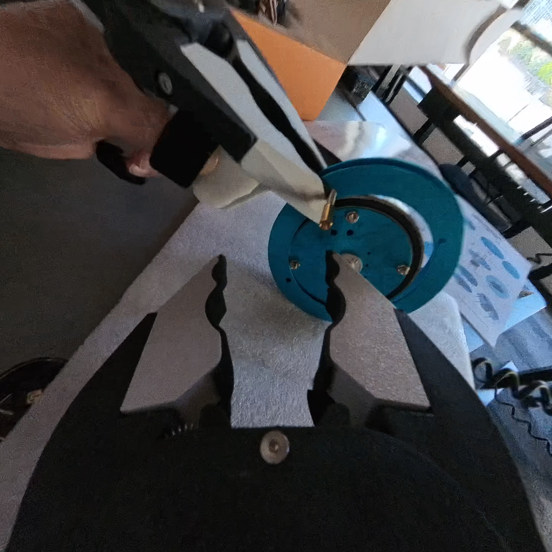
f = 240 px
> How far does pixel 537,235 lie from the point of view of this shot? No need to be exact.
Approximately 222 cm.
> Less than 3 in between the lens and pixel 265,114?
Nope.
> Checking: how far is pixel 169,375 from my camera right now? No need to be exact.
Approximately 7 cm.
